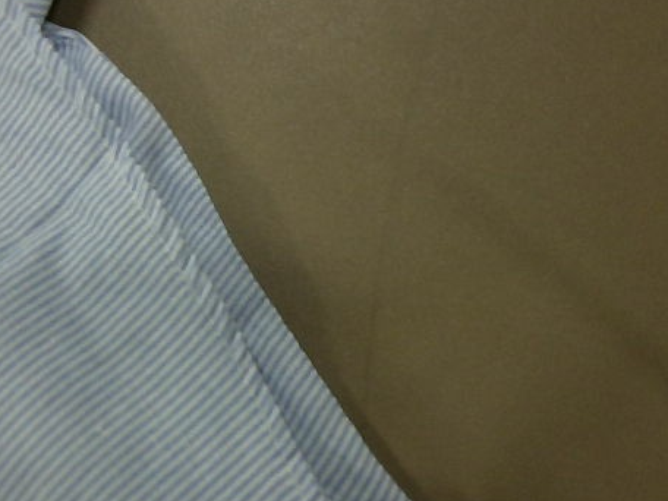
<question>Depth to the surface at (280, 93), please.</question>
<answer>18.5cm.</answer>
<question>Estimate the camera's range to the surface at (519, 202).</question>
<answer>17.3cm.</answer>
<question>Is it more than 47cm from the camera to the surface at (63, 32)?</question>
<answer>Nope.</answer>
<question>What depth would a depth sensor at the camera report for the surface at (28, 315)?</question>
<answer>16.1cm.</answer>
